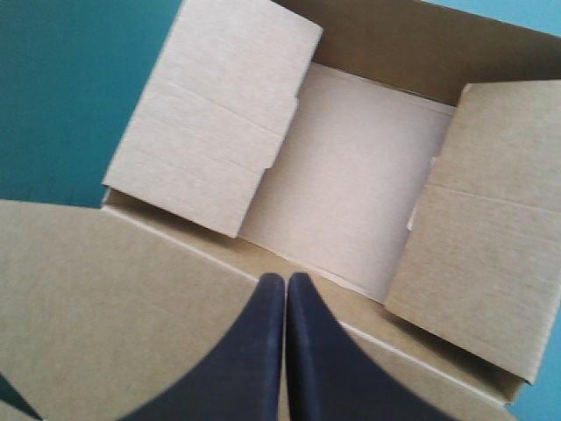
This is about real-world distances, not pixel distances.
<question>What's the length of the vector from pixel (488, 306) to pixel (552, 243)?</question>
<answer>The 3D distance between pixel (488, 306) and pixel (552, 243) comes to 4.8 centimeters.</answer>
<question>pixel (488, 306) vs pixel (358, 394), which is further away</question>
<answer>Of pixel (488, 306) and pixel (358, 394), the more remote from the camera is pixel (488, 306).</answer>
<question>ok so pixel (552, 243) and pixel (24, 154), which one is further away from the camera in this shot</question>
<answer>Of pixel (552, 243) and pixel (24, 154), the one with the larger depth is pixel (24, 154).</answer>
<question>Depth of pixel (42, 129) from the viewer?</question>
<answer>Pixel (42, 129) has a depth from the camera of 45.3 centimeters.</answer>
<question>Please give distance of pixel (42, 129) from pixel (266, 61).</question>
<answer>The distance from pixel (42, 129) to pixel (266, 61) is 28.3 centimeters.</answer>
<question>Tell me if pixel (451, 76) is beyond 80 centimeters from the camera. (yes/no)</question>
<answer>No</answer>
